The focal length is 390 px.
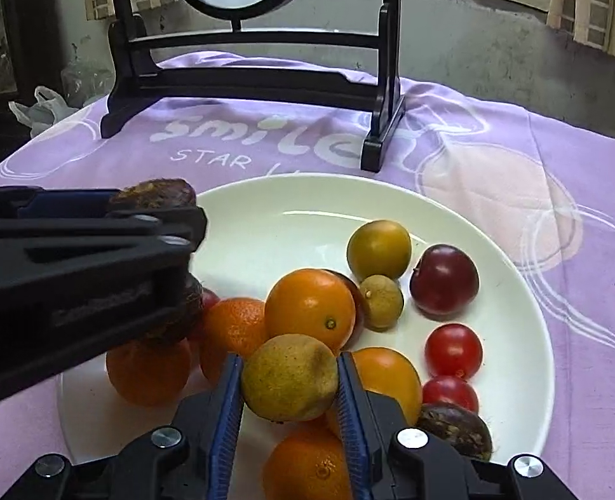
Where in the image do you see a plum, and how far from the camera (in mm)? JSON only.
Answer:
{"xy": [445, 279], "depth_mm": 199}

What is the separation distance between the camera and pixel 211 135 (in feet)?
1.312

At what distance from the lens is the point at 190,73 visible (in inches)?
17.29

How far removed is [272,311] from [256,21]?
1061 millimetres

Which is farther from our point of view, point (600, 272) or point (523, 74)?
point (523, 74)

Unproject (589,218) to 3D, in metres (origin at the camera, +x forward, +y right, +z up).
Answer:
(0.275, 0.246, 0.029)

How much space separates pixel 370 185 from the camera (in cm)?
27.1

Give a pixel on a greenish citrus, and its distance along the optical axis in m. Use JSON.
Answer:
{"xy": [378, 250], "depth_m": 0.218}

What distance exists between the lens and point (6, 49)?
3.373 ft

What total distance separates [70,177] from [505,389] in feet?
1.390

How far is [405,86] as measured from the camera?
18.66 inches

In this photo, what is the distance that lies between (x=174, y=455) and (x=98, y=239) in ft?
0.156

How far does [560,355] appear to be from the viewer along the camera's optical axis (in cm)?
19.4

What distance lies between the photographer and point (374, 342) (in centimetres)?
20.7

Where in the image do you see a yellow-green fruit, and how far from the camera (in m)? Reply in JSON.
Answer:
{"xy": [291, 377], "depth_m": 0.103}

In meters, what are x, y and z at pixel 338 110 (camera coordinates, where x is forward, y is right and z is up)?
(0.430, 0.037, 0.160)

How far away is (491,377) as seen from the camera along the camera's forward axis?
0.181m

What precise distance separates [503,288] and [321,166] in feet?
0.647

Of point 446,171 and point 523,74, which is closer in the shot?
point 446,171

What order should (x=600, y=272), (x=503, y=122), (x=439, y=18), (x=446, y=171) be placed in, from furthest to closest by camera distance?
(x=439, y=18) > (x=503, y=122) > (x=446, y=171) > (x=600, y=272)
